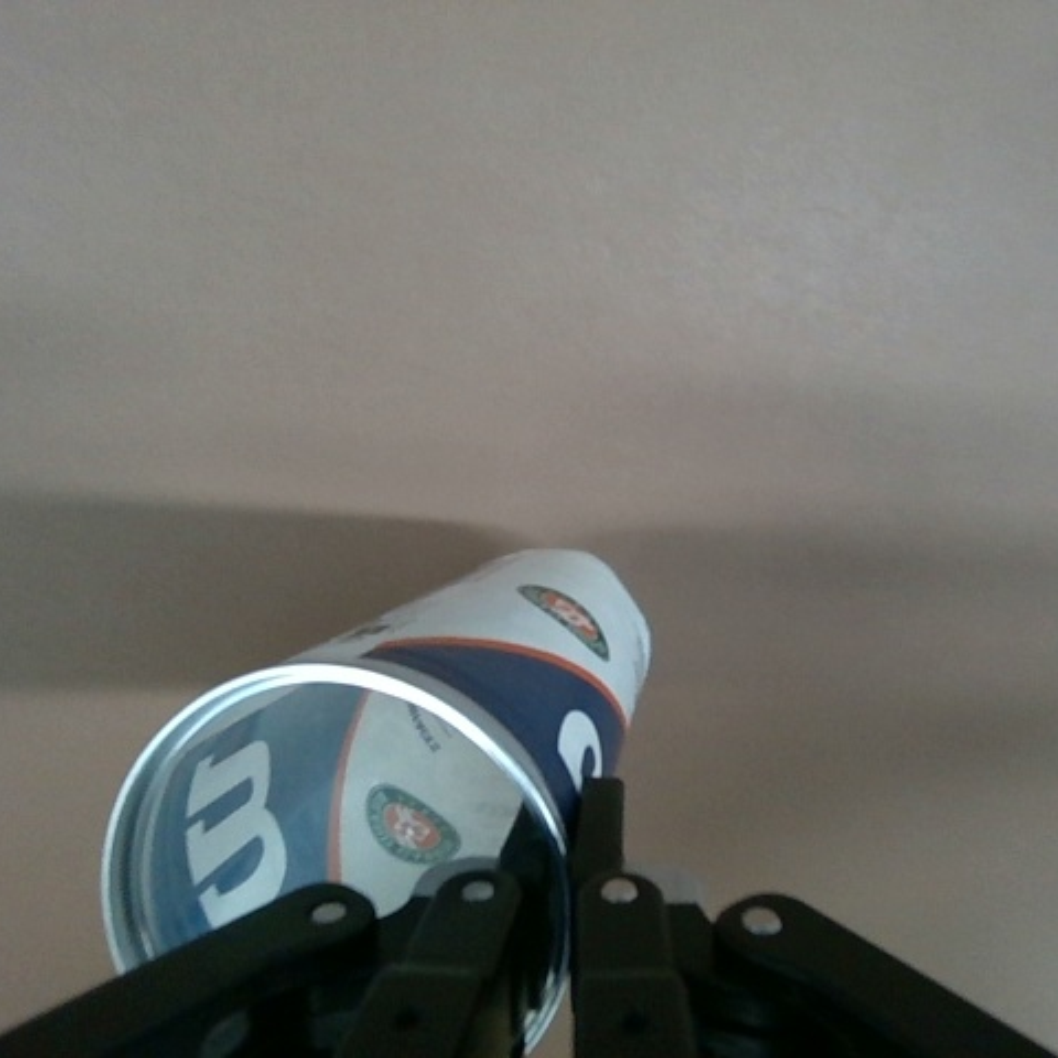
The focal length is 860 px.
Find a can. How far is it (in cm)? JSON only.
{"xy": [382, 761], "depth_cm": 22.7}
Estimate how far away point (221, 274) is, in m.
0.316
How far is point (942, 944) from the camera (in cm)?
51.2
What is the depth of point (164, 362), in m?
0.318
